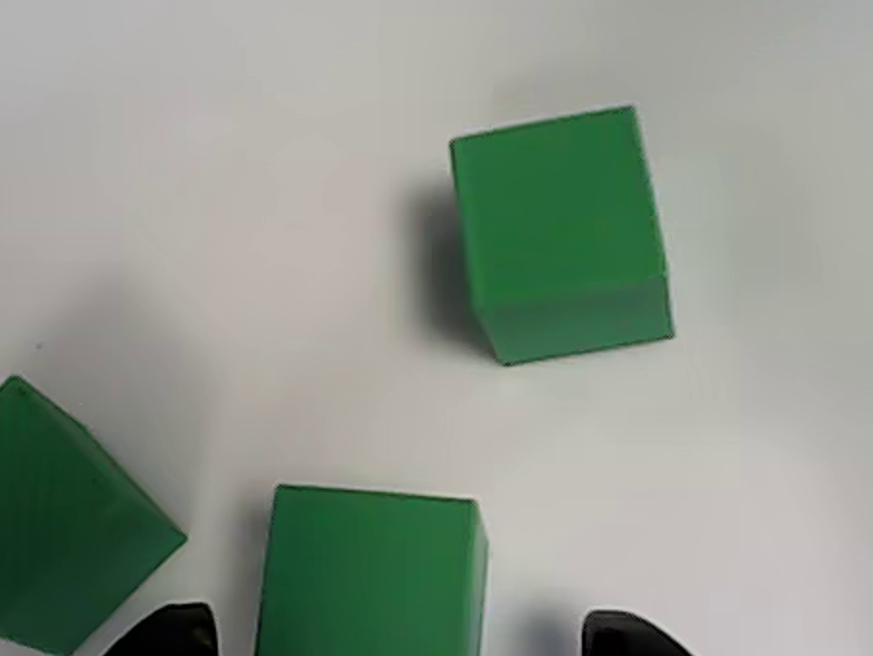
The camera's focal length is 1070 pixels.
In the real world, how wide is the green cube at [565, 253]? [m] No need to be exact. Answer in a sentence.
The green cube at [565, 253] is roughly 0.02 meters across.

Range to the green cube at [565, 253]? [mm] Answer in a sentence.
The green cube at [565, 253] has a depth from the camera of 105 millimeters.

